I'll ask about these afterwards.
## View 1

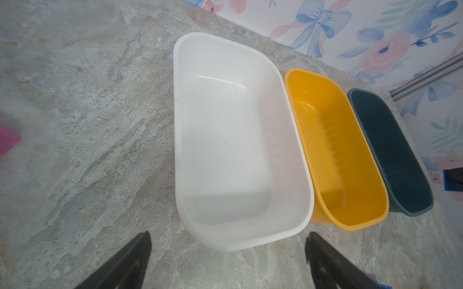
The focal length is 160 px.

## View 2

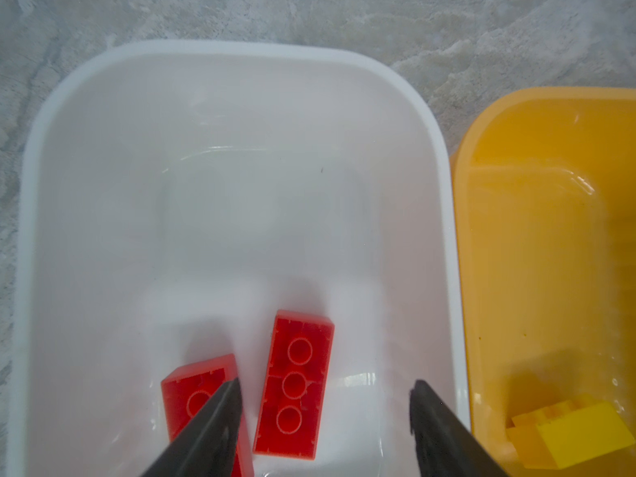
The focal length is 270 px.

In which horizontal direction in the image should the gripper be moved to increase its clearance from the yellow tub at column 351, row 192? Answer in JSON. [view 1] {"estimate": "left"}
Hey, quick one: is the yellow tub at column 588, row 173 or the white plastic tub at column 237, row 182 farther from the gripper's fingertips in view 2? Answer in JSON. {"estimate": "yellow tub"}
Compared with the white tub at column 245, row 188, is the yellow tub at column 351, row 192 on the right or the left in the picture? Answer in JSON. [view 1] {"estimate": "right"}
